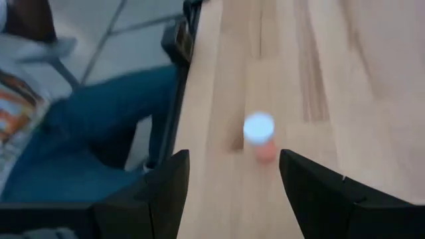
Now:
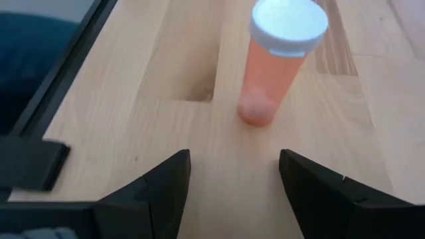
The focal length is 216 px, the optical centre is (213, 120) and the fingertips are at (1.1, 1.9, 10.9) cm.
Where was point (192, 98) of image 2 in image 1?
[232, 151]
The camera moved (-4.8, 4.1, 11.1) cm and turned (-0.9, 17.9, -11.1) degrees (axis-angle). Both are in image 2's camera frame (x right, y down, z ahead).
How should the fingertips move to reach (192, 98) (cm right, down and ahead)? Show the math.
Match in image 1: (232, 151)
Lens distortion: small
Corrected for the turn = (232, 151) rotated by (0.9, -17.9, 11.1) degrees = (158, 145)
Parallax in y = 145 - 98 = 47 px
Pixels from centre = 145 - 120 = 25 px
Depth = (focal length * move down - pixels from centre * move ahead) / parallax = (216 * 4.1 - 25 * 11.1) / 47 = (885.6 - 277.5) / 47 = 608.1 / 47 = 12.9 cm
Right of the camera = (x - centre x) * depth / focal length = (192 - 213) * 12.9 / 216 = -1.3 cm
Down from the camera = (y - centre y) * depth / focal length = (98 - 120) * 12.9 / 216 = -1.3 cm
From the fingertips = (right, down, depth) - fingertips = (-1.3, -1.3, 12.9) - (1.1, 1.9, 10.9) = (-2.4, -3.2, 2.0) cm
Between the fingers? no
